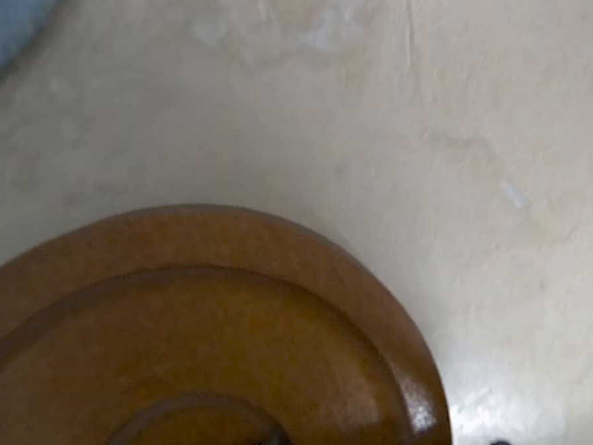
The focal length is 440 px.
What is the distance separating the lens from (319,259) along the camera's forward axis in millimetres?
89

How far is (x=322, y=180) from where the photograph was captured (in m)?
0.097

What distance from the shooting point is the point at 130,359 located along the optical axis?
0.295ft

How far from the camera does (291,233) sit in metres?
0.089

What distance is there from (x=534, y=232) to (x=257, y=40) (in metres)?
0.078

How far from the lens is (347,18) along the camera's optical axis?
0.093 m

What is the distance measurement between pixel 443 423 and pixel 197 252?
0.205 ft

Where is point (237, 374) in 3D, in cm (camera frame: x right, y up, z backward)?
(-1.1, -2.8, -9.2)

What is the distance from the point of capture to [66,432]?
9.0 cm

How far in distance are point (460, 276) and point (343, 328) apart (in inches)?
1.31

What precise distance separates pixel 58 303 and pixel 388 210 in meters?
0.065

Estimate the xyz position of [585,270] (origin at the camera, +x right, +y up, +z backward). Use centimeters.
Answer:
(7.7, -1.2, -10.6)

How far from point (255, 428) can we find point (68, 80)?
72mm

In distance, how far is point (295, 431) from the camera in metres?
0.093

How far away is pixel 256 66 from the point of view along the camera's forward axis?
3.69 inches

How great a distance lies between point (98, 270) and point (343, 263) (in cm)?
4.4

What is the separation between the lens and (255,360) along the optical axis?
0.092 meters

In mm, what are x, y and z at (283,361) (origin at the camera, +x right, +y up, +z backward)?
(-2, -26, -92)
